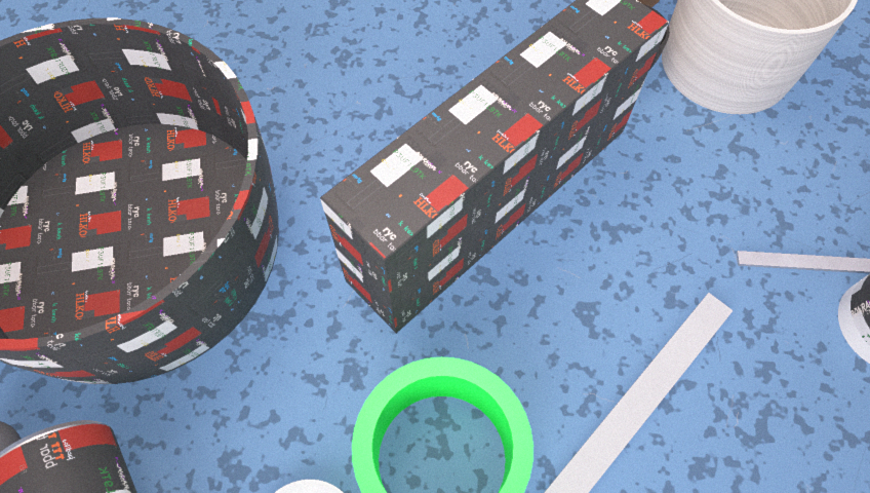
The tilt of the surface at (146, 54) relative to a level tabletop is 88 degrees.
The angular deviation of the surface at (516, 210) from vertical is 0 degrees.
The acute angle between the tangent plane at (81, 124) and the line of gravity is 8 degrees.
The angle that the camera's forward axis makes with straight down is 26 degrees.
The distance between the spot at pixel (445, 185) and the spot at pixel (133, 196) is 0.250 metres.
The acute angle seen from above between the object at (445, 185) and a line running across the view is 44 degrees.
